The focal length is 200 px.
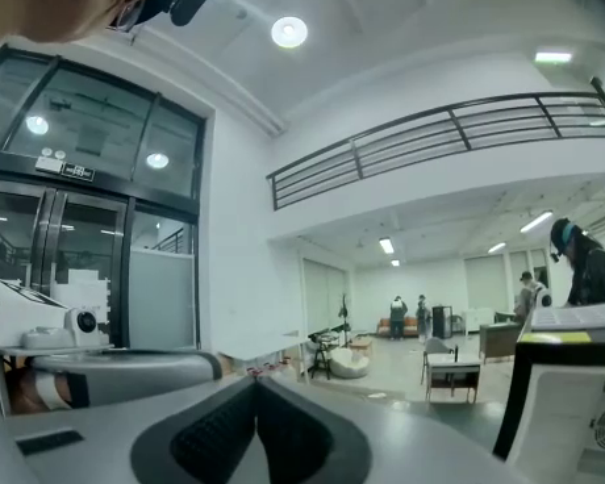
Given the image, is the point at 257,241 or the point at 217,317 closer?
the point at 217,317

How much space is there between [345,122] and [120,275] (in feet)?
13.023

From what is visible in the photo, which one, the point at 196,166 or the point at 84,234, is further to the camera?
the point at 196,166

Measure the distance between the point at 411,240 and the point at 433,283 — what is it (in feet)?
9.499

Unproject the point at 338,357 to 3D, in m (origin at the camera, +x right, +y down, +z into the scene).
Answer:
(0.831, 2.334, 3.692)

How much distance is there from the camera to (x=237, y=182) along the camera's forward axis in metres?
3.058

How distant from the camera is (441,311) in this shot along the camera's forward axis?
18.515 ft

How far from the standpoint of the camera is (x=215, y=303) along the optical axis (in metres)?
2.187

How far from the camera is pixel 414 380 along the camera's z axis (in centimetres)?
284.0

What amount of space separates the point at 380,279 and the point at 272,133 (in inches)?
233.33

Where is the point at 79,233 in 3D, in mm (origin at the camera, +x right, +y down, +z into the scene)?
(-2166, -206, 1226)

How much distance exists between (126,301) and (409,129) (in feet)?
13.924

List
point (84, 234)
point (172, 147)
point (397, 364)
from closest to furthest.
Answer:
point (84, 234) < point (172, 147) < point (397, 364)

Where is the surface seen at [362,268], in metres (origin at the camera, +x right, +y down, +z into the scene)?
(2.316, 0.989, 7.604)

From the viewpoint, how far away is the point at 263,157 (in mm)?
3891

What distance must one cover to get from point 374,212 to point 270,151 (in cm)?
264.5

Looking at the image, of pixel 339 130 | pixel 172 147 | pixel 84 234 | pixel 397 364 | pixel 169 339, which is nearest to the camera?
pixel 84 234

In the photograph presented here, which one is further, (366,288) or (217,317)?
(366,288)

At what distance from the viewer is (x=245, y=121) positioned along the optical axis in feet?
11.978

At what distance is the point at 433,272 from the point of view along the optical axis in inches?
251.25

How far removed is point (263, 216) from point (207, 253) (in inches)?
54.51

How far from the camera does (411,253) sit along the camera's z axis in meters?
5.859

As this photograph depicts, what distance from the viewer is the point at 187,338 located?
2.011 m
